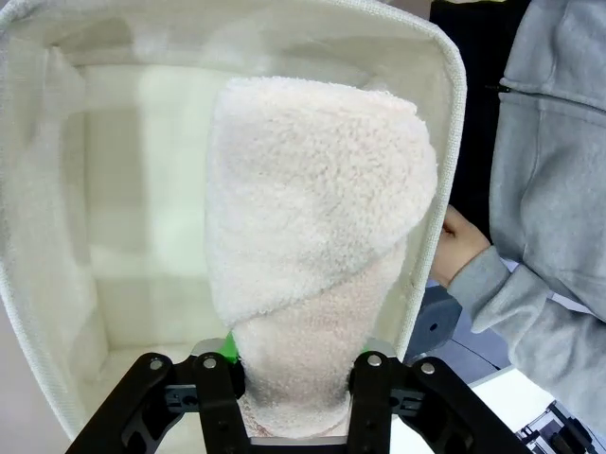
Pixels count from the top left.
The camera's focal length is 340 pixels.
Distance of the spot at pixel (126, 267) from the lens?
24.0 cm
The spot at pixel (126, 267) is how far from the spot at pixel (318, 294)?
20.2 cm
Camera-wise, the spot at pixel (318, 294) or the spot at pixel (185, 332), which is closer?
The spot at pixel (318, 294)
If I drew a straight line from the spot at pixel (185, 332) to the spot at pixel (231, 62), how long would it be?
22.2 cm
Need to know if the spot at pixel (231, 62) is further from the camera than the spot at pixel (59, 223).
Yes
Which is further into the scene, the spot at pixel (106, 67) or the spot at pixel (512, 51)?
The spot at pixel (512, 51)
